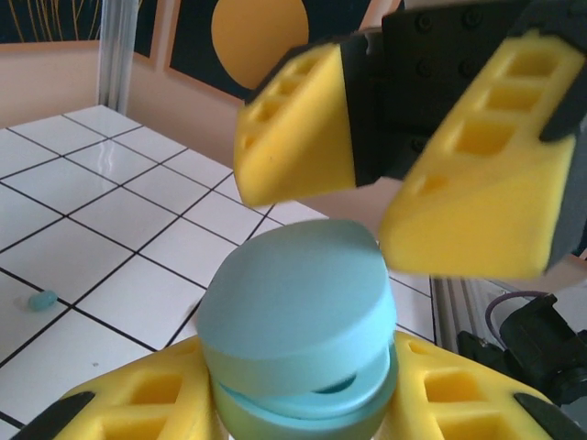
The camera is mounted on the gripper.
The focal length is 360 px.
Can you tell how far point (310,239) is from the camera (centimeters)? Roughly 8.8 cm
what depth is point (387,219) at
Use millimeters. Roughly 76 mm
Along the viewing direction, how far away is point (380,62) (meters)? Roughly 0.150 m
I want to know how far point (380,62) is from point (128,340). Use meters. Roughly 0.326 m
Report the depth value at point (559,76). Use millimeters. Roughly 76 mm
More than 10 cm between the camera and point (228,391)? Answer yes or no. No
